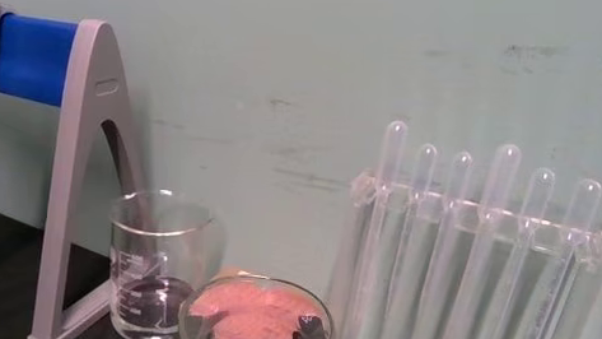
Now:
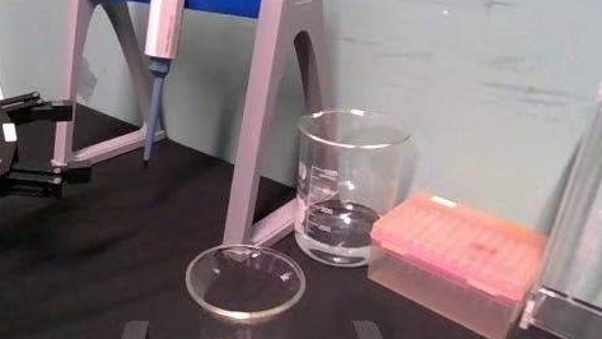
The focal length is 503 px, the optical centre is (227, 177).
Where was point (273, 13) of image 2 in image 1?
[74, 104]
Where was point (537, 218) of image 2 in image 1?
[325, 288]
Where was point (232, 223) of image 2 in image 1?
[40, 314]
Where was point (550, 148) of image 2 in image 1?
[330, 227]
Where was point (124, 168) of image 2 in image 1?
out of view
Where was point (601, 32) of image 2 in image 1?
[358, 133]
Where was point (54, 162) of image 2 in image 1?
out of view
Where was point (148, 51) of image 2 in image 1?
out of view
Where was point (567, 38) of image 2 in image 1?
[334, 136]
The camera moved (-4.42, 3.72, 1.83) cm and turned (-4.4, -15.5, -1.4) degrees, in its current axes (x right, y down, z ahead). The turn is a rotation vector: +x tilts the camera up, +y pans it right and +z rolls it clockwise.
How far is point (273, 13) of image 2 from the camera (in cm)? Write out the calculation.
Same point in image 1: (74, 104)
Lens distortion: small
With the camera's turn undone = (74, 104) rotated by (4.4, 15.5, 1.4) degrees = (216, 66)
Parallax in x = 216 - 273 = -57 px
Pixels from centre = 216 - 227 = -11 px
Depth = (focal length · move right - pixels from centre · move ahead) / parallax = (503 · (-4.42) - (-11) · 1.83) / (-57) = (-2223.26 - (-20.13)) / (-57) = -2203.13 / (-57) = 38.7 cm
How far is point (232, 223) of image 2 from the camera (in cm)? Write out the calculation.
Same point in image 1: (40, 314)
Lens distortion: small
With the camera's turn undone = (40, 314) rotated by (4.4, 15.5, 1.4) degrees = (183, 264)
Parallax in x = 183 - 232 = -49 px
Pixels from centre = 183 - 227 = -44 px
Depth = (focal length · move right - pixels from centre · move ahead) / parallax = (503 · (-4.42) - (-44) · 1.83) / (-49) = (-2223.26 - (-80.52)) / (-49) = -2142.74 / (-49) = 43.7 cm
